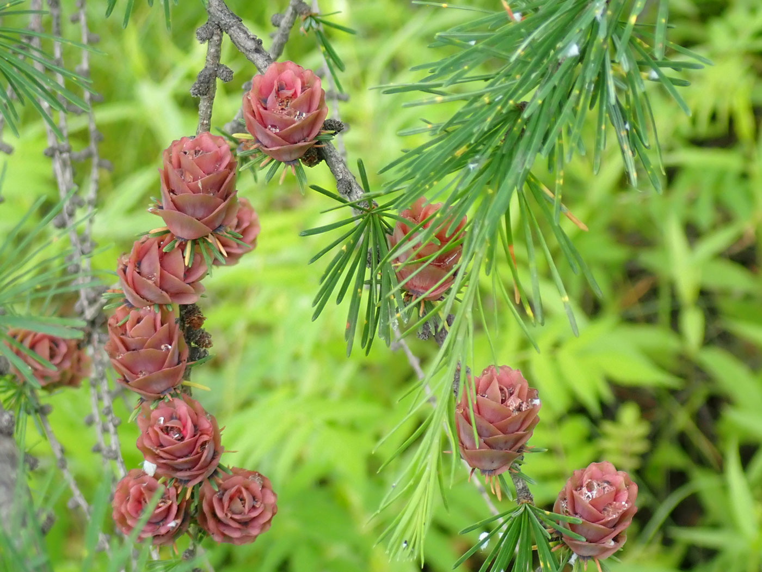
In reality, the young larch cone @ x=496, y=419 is 0.6 in wide.
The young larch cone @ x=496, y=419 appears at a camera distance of 8.1 in.
